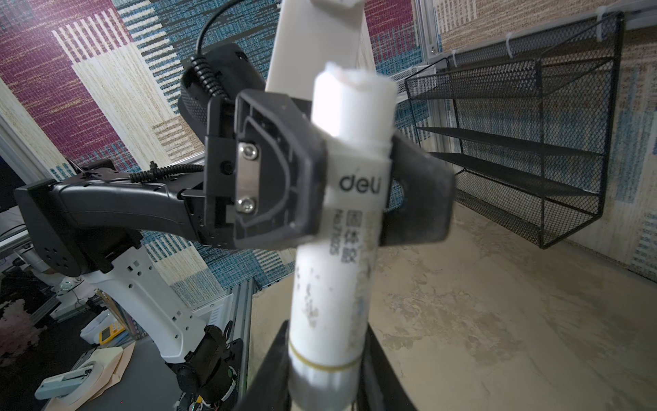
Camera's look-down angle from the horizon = 25 degrees
